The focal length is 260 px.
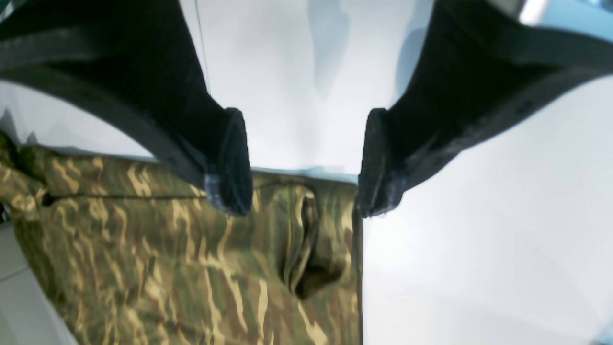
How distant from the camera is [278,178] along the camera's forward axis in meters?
0.216

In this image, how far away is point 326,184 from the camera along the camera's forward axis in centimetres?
20.1

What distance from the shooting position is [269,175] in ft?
0.717

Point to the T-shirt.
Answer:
(191, 259)

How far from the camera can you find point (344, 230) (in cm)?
20.3
